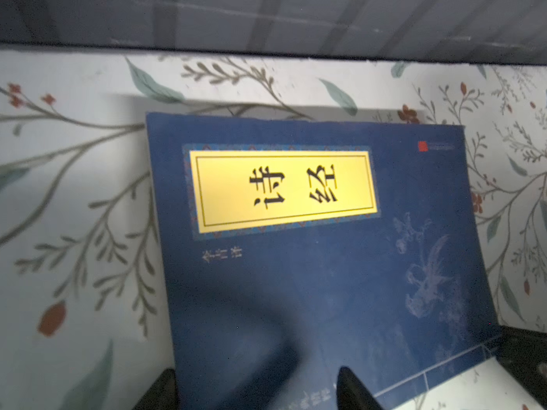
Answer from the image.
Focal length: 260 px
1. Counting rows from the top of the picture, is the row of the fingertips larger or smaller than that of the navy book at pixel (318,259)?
The row number is larger for the fingertips.
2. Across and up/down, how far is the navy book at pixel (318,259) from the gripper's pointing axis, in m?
The sideways and vertical offset from the gripper's axis to the navy book at pixel (318,259) is 0.028 meters right and 0.026 meters up.
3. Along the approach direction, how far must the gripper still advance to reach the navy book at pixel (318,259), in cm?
3.7 centimeters or so.
